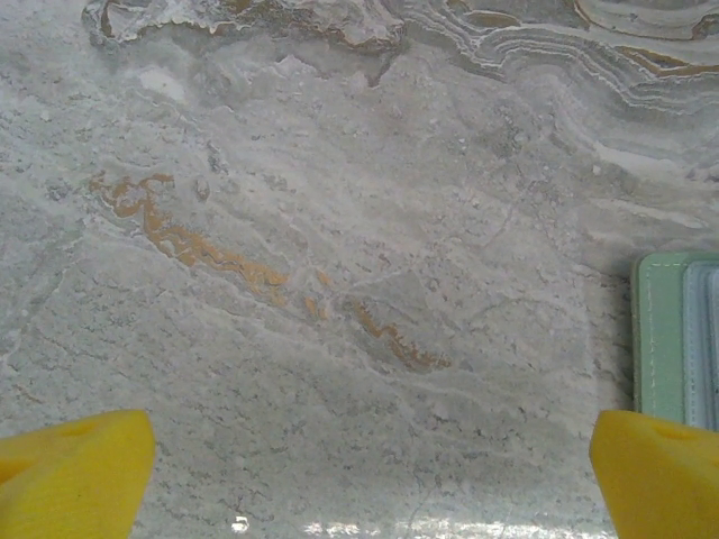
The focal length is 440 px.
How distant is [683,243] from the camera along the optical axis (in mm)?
129

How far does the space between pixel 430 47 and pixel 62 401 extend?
0.159 metres

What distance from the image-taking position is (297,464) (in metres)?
0.130

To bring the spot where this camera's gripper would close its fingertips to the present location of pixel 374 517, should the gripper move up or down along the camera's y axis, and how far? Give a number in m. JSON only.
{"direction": "down", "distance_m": 0.037}

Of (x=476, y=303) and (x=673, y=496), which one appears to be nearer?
(x=673, y=496)

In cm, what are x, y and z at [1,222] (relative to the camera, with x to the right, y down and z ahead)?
(-11.8, -1.5, 14.1)

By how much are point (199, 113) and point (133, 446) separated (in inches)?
3.97

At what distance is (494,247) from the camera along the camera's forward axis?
132 millimetres

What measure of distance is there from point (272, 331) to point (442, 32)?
0.108 metres

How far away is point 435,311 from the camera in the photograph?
0.131m

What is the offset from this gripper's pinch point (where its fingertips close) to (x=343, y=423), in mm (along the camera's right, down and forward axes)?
(-8, 10, 37)

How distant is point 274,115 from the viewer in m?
0.139

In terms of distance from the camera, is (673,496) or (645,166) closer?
(673,496)

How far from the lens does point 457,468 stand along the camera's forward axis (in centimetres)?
12.7

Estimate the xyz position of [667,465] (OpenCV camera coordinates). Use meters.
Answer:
(0.049, 0.032, 0.071)

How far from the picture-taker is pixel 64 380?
136 mm

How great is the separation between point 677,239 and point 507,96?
6.6 centimetres

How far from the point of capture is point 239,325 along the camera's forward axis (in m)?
0.134

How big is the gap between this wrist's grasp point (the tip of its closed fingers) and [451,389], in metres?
0.043

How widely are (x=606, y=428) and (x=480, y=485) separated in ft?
0.167

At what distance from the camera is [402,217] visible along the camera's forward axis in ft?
0.440

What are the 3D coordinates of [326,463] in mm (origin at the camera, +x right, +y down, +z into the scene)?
(-11, 57, 129)

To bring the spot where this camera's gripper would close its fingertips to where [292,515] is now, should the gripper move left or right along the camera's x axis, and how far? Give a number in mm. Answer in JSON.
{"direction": "left", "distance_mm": 23}

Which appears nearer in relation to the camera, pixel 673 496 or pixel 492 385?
pixel 673 496

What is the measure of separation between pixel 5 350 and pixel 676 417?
19.8cm
